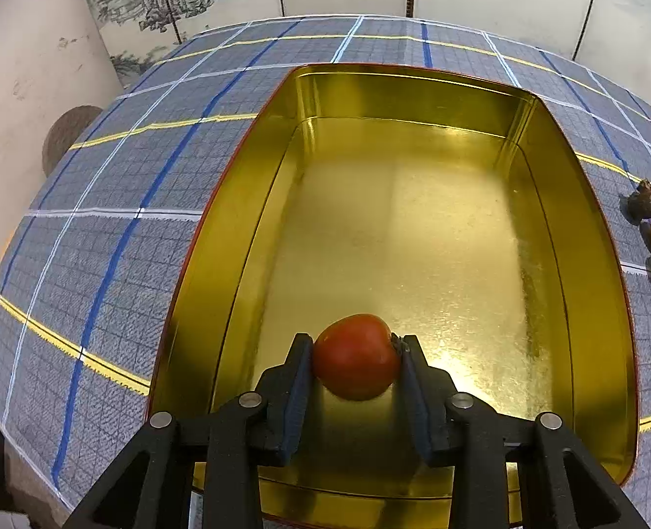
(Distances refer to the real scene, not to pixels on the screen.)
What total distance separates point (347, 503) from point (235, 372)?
0.253 feet

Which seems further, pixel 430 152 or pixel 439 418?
pixel 430 152

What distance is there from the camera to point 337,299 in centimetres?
14.4

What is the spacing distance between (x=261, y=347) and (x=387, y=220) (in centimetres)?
9.4

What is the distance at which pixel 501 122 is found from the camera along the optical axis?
0.590 ft

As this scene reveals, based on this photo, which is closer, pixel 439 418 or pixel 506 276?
pixel 439 418

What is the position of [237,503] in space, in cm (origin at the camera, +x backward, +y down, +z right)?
(-4.3, 4.6, -1.8)

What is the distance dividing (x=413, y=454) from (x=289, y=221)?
0.440 feet

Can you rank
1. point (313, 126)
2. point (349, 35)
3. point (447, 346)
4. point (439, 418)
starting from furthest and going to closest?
point (349, 35)
point (313, 126)
point (447, 346)
point (439, 418)

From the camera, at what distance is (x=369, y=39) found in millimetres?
311

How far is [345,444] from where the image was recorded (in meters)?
0.111

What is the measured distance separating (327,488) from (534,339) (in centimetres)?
12.0

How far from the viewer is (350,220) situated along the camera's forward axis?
0.165 meters

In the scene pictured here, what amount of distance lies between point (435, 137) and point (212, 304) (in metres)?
0.182

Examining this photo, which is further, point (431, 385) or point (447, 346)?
point (447, 346)

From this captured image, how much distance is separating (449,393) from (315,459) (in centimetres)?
6.9

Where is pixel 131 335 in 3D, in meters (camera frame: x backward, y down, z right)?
(-0.146, 0.041, -0.113)

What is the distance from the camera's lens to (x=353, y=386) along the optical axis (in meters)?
0.103

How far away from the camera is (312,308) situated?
0.468 feet

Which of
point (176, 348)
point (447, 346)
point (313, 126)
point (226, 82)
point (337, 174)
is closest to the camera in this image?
point (176, 348)

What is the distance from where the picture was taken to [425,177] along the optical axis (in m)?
0.176

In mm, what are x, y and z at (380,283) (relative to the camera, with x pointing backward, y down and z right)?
(-145, 9, 27)

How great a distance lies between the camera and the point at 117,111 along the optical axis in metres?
0.304
